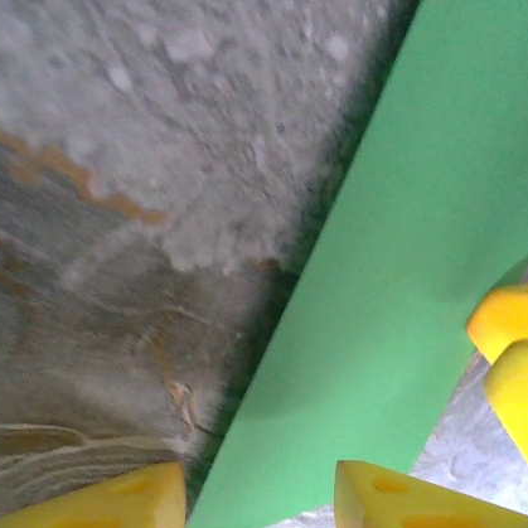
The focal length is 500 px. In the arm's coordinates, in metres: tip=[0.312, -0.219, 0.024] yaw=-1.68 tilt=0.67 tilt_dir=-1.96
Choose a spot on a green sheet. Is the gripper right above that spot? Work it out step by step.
Green sheet: pixel (509, 97)
Going straight down, the gripper lands at: (226, 452)
Gap right in the picture: about 0.069 m
Gap up in the picture: about 0.059 m
Picture right, in the arm's axes = (cos(yaw), sin(yaw)) = (cos(-1.68), sin(-1.68)) = (-0.109, -0.994)
Picture up, in the arm's axes = (-sin(yaw), cos(yaw)) = (0.994, -0.109)
Move = gap right * picture right + gap up * picture up = 0.069 * (-0.109, -0.994) + 0.059 * (0.994, -0.109) = (0.051, -0.075) m
Target = tip + move = (0.312, -0.219) + (0.051, -0.075) = (0.363, -0.294) m
Distance to move = sqrt(0.051^2 + (-0.075)^2) = 0.091 m
Lined up (within 0.02 m)? 0.091 >= 0.02, so no
